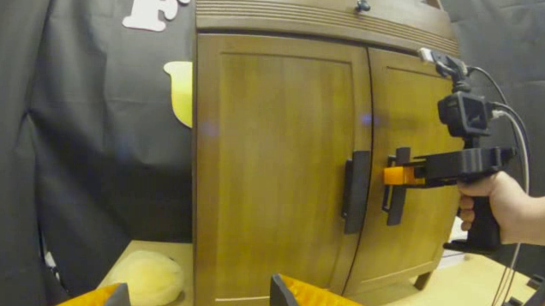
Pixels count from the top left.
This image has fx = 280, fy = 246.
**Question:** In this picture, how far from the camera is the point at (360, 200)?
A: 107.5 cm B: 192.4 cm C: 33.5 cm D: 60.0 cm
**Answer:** C

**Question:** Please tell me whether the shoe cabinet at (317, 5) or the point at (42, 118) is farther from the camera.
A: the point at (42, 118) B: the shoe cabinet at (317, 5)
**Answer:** A

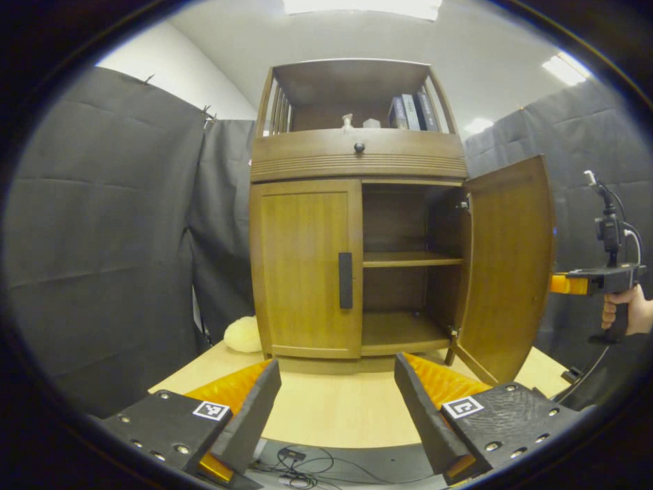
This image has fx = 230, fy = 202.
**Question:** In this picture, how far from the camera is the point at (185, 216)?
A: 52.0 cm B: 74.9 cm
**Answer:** B

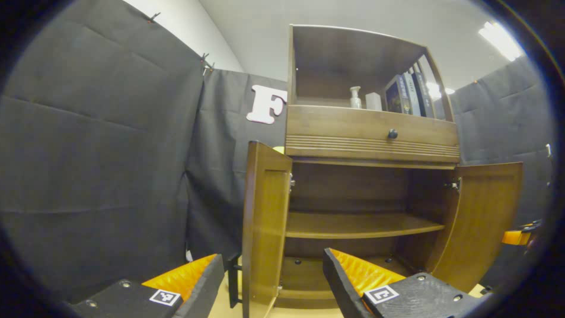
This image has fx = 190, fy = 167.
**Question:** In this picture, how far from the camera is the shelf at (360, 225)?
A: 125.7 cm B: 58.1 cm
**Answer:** B

